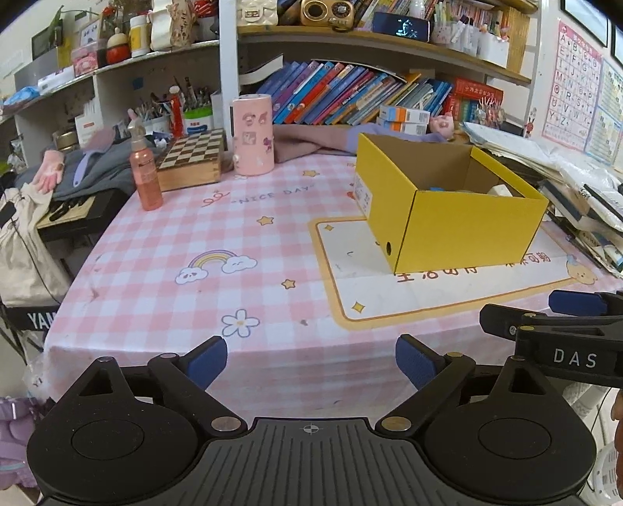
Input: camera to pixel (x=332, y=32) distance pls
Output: 53.8cm.
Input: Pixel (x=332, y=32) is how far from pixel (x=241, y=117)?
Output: 34.6cm.
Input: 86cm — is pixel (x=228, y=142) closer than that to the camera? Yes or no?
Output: Yes.
